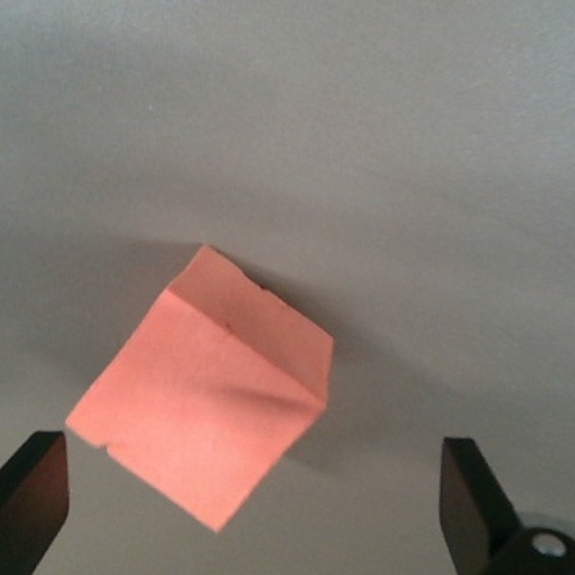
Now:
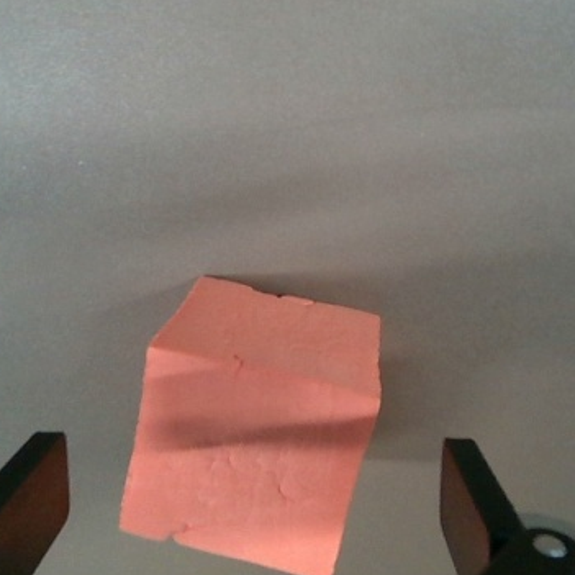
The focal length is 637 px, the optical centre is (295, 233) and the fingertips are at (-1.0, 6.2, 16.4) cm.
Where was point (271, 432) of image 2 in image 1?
[229, 395]
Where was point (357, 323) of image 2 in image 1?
[317, 337]
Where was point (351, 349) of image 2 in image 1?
[310, 356]
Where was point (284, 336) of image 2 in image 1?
[263, 323]
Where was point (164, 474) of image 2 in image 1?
[126, 394]
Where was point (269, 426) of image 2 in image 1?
[230, 389]
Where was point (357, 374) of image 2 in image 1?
[312, 377]
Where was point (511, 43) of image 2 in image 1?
[529, 177]
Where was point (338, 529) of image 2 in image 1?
[244, 491]
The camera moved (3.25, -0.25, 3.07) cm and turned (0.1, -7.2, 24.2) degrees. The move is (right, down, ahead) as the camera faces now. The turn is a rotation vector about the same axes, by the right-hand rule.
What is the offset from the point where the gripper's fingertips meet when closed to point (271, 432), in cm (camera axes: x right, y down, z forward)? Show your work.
Same point in image 1: (229, 395)
Lens distortion: small
Corrected for the turn = (229, 395) rotated by (-0.1, 7.2, -24.2) degrees = (379, 393)
Shift in x = 379 - 271 = 108 px
Pixels from centre = 379 - 295 = 84 px
Depth = (focal length × move right - pixels from centre × move ahead) / shift = (637 × 3.25 - 84 × 3.07) / 108 = (2070.25 - 257.88) / 108 = 1812.37 / 108 = 16.8 cm
Right of the camera = (x - centre x) × depth / focal length = (271 - 295) × 16.8 / 637 = -0.6 cm
Down from the camera = (y - centre y) × depth / focal length = (432 - 233) × 16.8 / 637 = 5.2 cm
Offset = (right, down, depth) - fingertips = (-0.6, 5.2, 16.8) - (-1.0, 6.2, 16.4) = (0.4, -1.0, 0.4) cm
Is that point where the fingertips would close? yes
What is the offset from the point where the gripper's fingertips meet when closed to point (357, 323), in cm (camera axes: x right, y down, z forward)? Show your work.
Same point in image 1: (317, 337)
Lens distortion: small
Corrected for the turn = (317, 337) rotated by (-0.1, 7.2, -24.2) degrees = (437, 304)
Shift in x = 437 - 357 = 80 px
Pixels from centre = 437 - 295 = 142 px
Depth = (focal length × move right - pixels from centre × move ahead) / shift = (637 × 3.25 - 142 × 3.07) / 80 = (2070.25 - 435.94) / 80 = 1634.31 / 80 = 20.4 cm
Right of the camera = (x - centre x) × depth / focal length = (357 - 295) × 20.4 / 637 = 2.0 cm
Down from the camera = (y - centre y) × depth / focal length = (323 - 233) × 20.4 / 637 = 2.9 cm
Offset = (right, down, depth) - fingertips = (2.0, 2.9, 20.4) - (-1.0, 6.2, 16.4) = (3.0, -3.3, 4.0) cm
Is that point where the fingertips would close? no
